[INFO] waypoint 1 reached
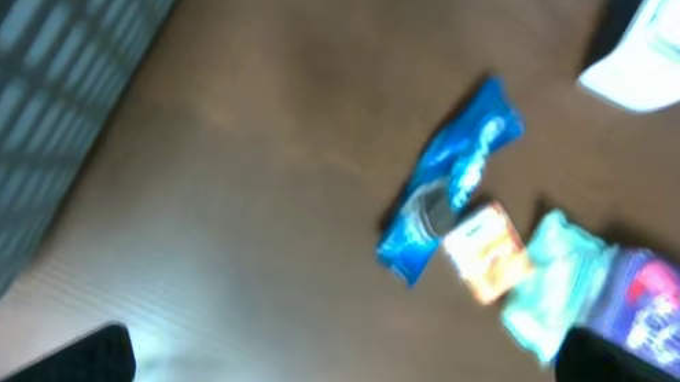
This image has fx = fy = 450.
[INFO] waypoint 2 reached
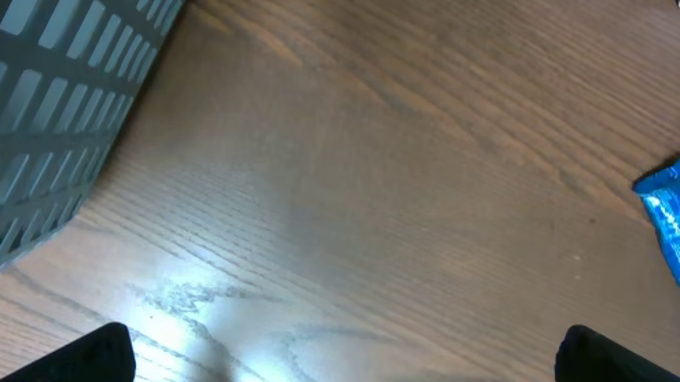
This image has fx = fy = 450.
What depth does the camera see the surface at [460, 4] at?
36.9 centimetres

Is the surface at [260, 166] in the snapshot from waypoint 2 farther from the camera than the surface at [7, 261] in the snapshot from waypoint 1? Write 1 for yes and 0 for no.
1

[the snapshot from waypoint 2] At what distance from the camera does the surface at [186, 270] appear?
36.4 centimetres

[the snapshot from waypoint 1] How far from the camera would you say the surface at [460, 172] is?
37.4 centimetres

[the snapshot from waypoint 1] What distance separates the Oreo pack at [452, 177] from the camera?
37.5 centimetres

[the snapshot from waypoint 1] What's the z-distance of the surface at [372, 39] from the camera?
39.7 centimetres

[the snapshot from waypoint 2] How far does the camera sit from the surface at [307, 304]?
37.8 centimetres

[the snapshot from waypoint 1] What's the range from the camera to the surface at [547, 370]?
43.0 centimetres

